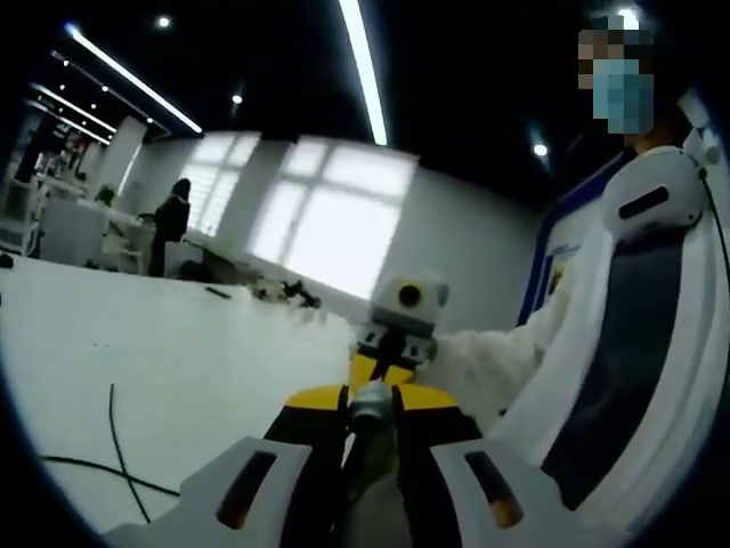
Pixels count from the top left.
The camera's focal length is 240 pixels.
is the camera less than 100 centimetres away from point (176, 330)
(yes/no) yes
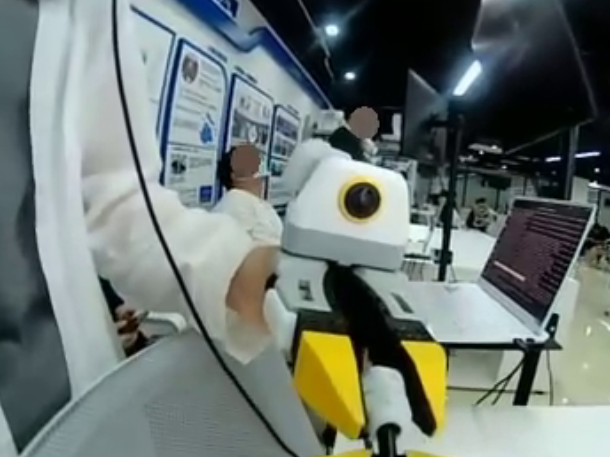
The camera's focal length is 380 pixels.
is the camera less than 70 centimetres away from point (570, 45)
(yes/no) yes
